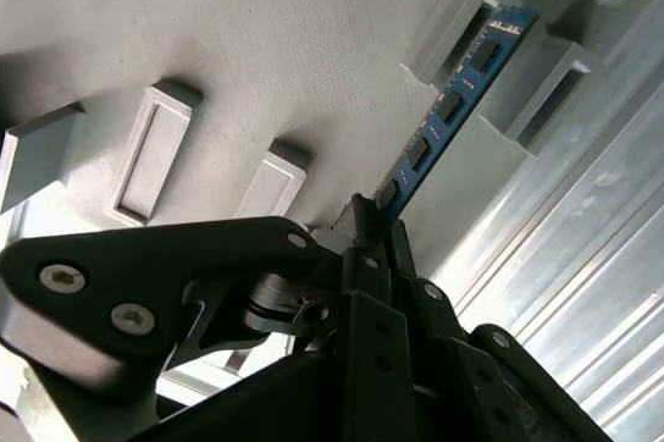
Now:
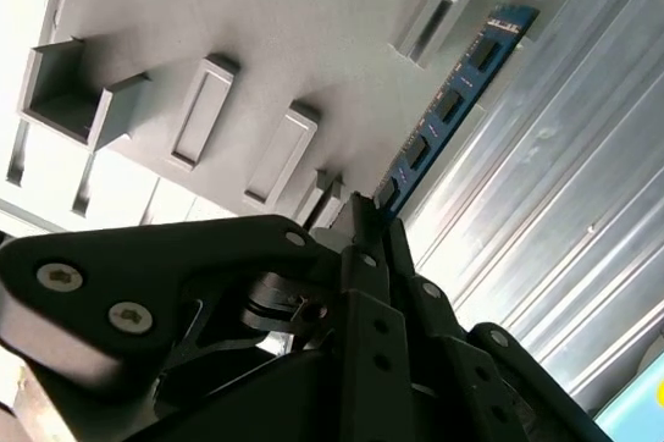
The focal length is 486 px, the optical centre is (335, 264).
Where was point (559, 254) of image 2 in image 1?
[613, 324]
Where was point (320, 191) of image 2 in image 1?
hidden
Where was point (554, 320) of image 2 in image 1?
[602, 398]
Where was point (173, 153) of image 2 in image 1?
[118, 207]
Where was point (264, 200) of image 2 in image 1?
hidden
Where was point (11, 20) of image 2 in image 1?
out of view
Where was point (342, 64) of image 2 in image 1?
[339, 91]
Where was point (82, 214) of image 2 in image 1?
hidden
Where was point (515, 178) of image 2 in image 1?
[563, 234]
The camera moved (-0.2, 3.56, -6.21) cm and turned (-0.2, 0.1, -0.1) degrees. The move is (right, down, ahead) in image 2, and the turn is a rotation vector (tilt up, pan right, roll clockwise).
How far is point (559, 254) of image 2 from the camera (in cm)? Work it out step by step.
In image 1: (613, 324)
Lens distortion: small
With the camera's turn undone = (613, 324) rotated by (0.2, -0.1, 0.1) degrees = (612, 323)
Disparity in y = 323 - 254 = 69 px
Pixels from centre = 323 - 264 = 59 px
Depth = (focal length × move down - pixels from centre × move ahead) / disparity = (486 × 3.56 - 59 × (-6.21)) / 69 = (1730.16 - (-366.39)) / 69 = 2096.55 / 69 = 30.4 cm
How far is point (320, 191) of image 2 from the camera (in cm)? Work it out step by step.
In image 1: hidden, so can't triangulate
Depth ≈ 25.6 cm
